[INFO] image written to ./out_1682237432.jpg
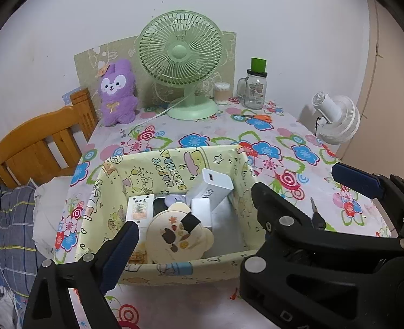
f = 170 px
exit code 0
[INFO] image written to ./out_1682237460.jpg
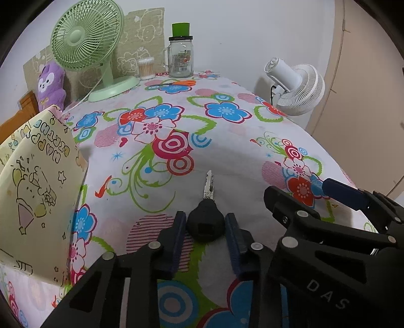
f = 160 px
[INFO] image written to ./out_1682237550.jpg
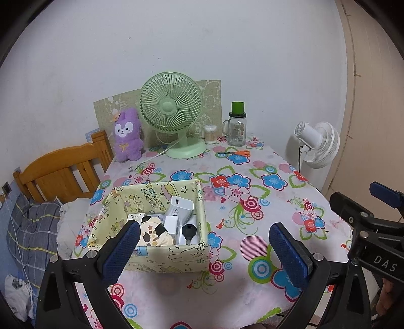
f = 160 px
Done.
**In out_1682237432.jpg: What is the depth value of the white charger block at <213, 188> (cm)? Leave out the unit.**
21.3

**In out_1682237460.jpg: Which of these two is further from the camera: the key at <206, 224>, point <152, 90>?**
point <152, 90>

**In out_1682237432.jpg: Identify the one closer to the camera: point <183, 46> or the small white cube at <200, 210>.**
small white cube at <200, 210>

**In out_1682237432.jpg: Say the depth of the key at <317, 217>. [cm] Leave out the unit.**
23.5

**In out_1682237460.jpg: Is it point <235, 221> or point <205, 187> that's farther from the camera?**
point <205, 187>

